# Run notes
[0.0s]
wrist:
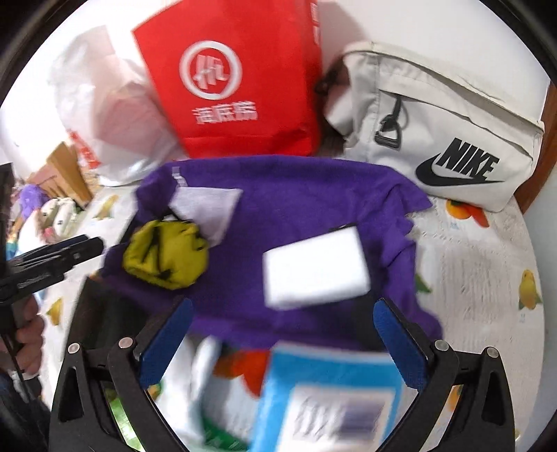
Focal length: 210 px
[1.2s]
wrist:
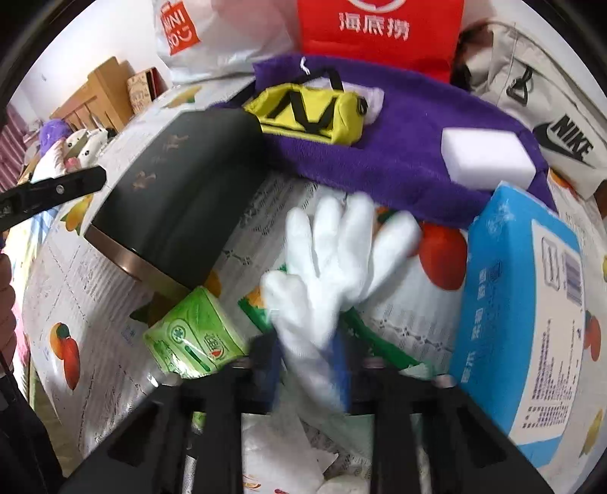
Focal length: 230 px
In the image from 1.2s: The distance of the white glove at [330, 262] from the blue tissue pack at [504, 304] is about 3.6 inches.
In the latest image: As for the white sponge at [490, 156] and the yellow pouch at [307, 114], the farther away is the yellow pouch.
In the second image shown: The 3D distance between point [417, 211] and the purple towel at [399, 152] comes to 2.7 inches.
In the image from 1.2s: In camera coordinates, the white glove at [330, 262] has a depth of 4.7 inches.
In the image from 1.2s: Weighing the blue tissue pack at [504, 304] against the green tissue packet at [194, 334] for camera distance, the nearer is the blue tissue pack.
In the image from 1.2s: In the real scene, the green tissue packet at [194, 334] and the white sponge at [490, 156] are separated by 9.3 inches, point to point.
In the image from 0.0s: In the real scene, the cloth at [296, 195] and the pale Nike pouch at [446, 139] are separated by 7.8 inches, point to point.
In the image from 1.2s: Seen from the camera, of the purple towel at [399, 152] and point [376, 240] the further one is the purple towel at [399, 152].
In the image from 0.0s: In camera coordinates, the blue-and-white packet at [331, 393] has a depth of 3.9 inches.
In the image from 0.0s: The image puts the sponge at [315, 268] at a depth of 6.4 inches.
